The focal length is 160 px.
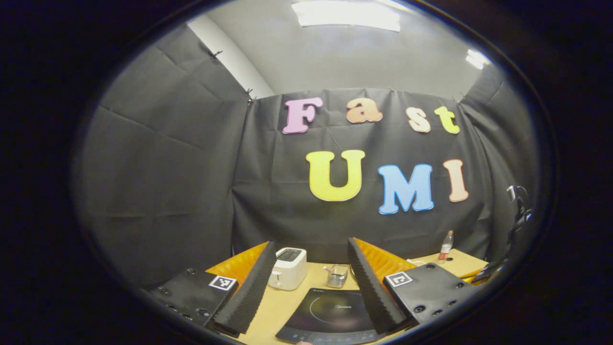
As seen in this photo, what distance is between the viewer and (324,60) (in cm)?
156.4

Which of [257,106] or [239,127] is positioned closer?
[239,127]

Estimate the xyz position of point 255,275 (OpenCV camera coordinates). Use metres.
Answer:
(-0.036, 0.083, 0.082)

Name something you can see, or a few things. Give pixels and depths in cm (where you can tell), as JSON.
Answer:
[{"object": "white two-slot toaster", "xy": [288, 268], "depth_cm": 47.7}, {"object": "flat black glass induction cooktop", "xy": [330, 311]}, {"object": "red label", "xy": [443, 256]}, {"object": "light wooden table", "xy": [288, 302]}, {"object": "small wire mesh basket", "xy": [337, 276]}]

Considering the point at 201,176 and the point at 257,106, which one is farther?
the point at 257,106

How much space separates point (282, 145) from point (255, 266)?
0.980 metres

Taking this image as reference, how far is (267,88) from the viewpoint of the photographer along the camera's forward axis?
2067 millimetres

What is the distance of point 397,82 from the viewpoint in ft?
5.338

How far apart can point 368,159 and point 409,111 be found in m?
0.593

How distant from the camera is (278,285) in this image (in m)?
0.462

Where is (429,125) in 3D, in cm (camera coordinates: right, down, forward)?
(91.7, -41.0, 81.6)

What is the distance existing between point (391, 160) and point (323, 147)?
1.438ft

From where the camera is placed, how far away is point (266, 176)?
0.980 m

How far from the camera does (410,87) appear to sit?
5.325 feet

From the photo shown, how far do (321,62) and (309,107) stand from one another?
1.347 m

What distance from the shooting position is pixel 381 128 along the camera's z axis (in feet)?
2.976

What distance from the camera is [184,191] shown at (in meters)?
0.565

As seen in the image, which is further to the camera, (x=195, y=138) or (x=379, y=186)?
(x=379, y=186)
